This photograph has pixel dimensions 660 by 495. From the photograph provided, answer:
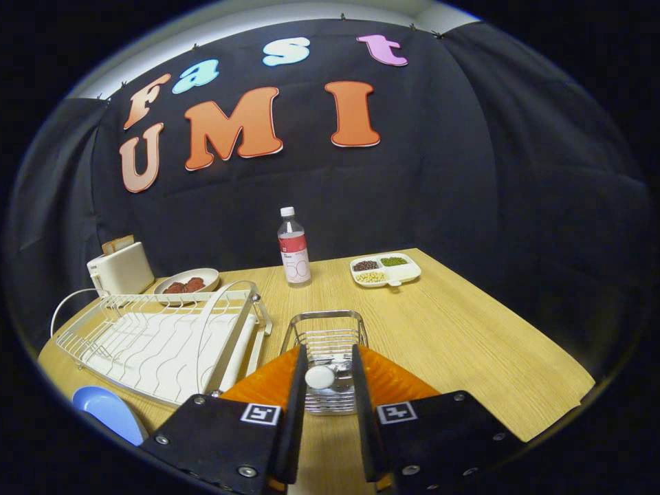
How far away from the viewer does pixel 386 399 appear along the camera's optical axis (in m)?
0.072

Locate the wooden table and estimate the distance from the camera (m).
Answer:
(465,331), 0.267 m

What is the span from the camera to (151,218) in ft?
2.141

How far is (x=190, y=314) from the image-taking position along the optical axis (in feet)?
1.210

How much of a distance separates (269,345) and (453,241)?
26.84 inches

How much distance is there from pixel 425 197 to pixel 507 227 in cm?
33.5

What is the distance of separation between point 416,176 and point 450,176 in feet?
0.404

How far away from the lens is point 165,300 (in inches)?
13.52

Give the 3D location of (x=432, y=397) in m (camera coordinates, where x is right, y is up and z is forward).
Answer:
(0.041, -0.067, 0.062)

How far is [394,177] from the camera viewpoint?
0.655 m

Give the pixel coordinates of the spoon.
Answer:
[321,377]

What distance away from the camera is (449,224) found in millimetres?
683

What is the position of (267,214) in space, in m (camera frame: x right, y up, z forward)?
(-0.192, 0.117, 0.672)

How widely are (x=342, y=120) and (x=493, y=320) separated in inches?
27.60

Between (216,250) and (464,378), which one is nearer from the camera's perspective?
(464,378)

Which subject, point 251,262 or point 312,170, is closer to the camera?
point 312,170

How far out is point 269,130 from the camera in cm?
59.1

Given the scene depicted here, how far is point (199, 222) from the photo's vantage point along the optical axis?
668 millimetres
